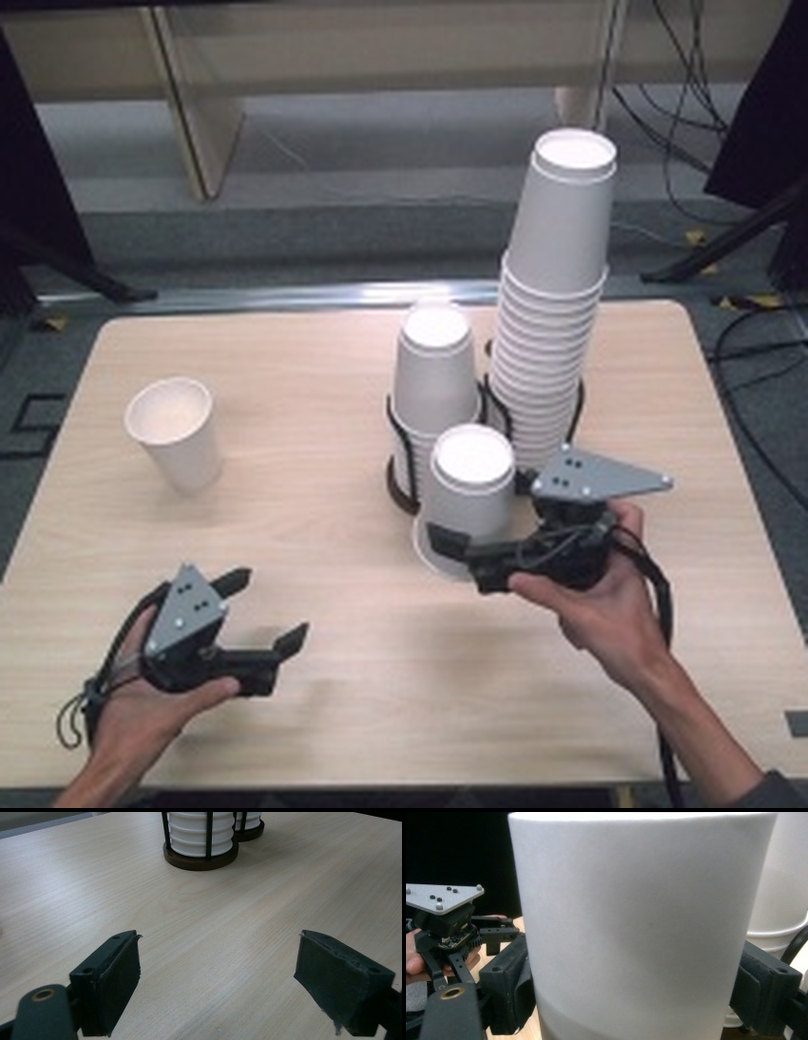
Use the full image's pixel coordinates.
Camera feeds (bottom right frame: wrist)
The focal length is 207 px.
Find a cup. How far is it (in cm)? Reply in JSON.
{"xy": [643, 883], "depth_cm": 4.2}
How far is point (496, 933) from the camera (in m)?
0.27
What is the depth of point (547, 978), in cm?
6.1
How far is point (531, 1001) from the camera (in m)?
0.07
